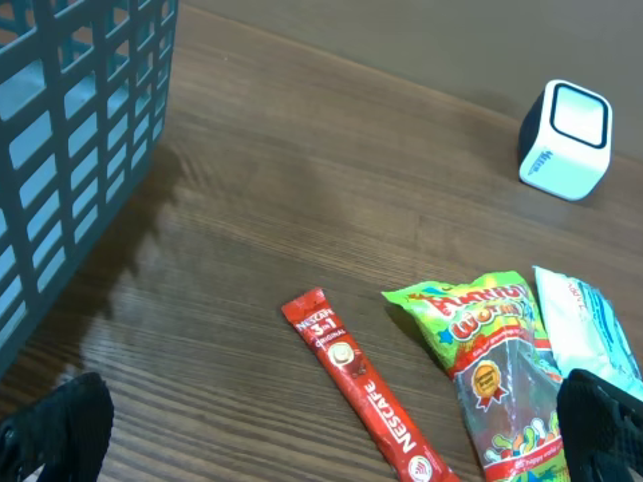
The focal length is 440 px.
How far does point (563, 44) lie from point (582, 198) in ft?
0.672

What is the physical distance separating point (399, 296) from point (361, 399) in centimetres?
8.7

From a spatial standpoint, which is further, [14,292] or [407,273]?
[407,273]

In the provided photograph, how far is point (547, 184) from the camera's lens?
50.4cm

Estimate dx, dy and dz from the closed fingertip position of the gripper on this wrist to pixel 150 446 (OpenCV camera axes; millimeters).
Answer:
(-97, 81, 148)

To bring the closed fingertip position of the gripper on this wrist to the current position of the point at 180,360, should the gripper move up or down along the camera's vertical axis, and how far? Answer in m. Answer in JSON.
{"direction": "down", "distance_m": 0.042}

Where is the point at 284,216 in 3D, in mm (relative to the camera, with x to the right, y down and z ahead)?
(-32, -22, 384)

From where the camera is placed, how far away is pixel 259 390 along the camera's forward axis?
0.279 m

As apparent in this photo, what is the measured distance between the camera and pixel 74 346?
0.270m

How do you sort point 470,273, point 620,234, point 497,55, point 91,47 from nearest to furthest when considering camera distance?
point 91,47 → point 470,273 → point 620,234 → point 497,55

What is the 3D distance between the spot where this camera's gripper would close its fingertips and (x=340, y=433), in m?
0.198

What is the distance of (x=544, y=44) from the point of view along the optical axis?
0.554 meters

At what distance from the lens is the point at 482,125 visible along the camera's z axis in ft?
1.915

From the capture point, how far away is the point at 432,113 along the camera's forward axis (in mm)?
572

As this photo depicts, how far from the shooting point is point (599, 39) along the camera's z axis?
21.12 inches

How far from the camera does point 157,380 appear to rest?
0.267 m

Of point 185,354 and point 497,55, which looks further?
point 497,55

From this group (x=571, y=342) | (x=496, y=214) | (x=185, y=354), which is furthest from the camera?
(x=496, y=214)

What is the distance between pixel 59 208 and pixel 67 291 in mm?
95

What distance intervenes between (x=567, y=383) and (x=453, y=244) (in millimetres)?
333

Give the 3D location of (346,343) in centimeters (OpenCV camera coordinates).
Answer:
(1.7, 7.1, 30.0)

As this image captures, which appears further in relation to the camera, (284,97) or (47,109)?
(284,97)

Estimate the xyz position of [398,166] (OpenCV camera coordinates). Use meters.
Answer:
(0.084, -0.081, 0.474)

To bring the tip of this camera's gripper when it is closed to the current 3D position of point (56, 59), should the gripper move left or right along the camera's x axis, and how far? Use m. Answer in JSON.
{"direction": "left", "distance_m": 0.106}

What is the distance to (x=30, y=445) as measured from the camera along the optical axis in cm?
7.0

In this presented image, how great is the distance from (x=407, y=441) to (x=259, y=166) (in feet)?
0.893

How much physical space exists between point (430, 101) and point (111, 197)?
0.446 m
